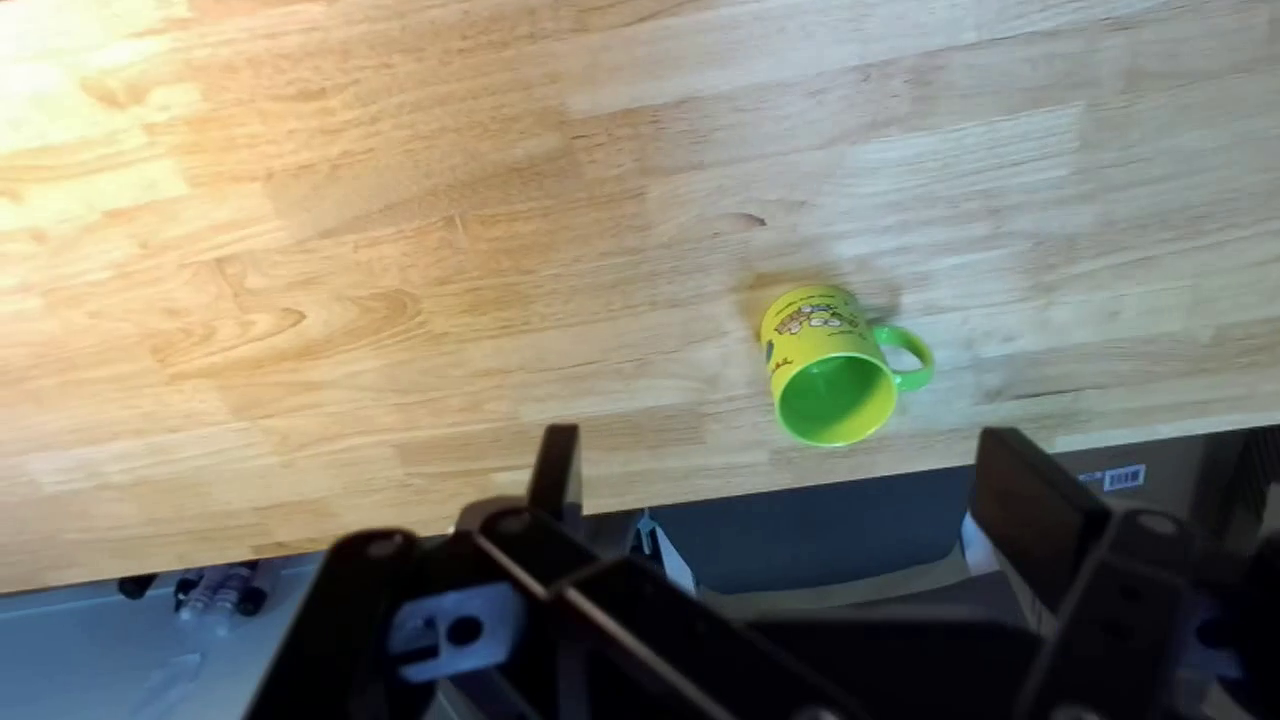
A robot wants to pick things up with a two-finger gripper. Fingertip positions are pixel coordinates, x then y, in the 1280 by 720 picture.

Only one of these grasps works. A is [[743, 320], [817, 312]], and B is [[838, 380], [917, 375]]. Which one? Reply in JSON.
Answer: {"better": "B", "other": "slips"}

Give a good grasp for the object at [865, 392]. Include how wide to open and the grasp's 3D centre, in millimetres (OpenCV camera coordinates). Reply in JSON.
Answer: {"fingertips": [[762, 361], [889, 342]], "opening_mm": 90, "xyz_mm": [130, -9, 527]}

